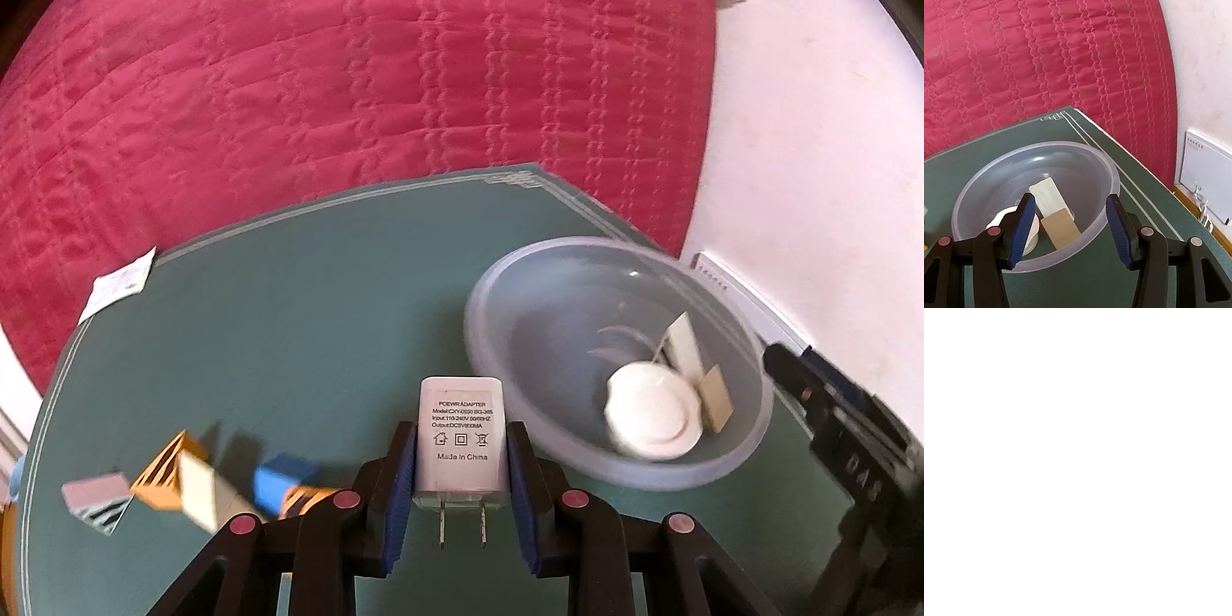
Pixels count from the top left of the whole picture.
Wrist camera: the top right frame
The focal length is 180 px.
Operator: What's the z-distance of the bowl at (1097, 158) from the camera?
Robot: It's about 24.6 centimetres away.
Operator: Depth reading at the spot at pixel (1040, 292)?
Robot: It's about 12.4 centimetres away.
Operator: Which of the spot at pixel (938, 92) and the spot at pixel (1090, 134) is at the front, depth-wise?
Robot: It looks like the spot at pixel (1090, 134) is nearer.
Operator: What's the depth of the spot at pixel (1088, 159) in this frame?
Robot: 26.0 centimetres.
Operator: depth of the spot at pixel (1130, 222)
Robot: I'd estimate 8.5 centimetres.
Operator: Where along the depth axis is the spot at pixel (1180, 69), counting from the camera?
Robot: 61.7 centimetres from the camera.
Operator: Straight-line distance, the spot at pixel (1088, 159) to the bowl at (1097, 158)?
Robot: Just about 1.9 centimetres.
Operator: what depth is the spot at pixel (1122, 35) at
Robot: It's 52.6 centimetres away.
